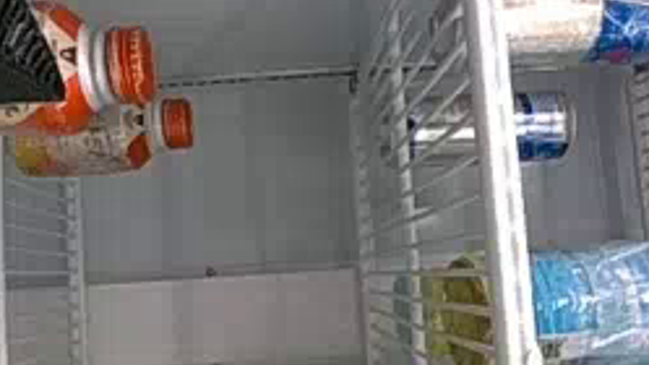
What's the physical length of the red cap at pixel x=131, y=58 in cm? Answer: The physical length of the red cap at pixel x=131, y=58 comes to roughly 3.6 centimeters.
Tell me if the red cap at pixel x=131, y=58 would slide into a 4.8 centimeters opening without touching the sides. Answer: Yes
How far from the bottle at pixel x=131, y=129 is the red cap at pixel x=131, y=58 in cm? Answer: The bottle at pixel x=131, y=129 lies at a distance from the red cap at pixel x=131, y=58 of about 12.9 centimeters.
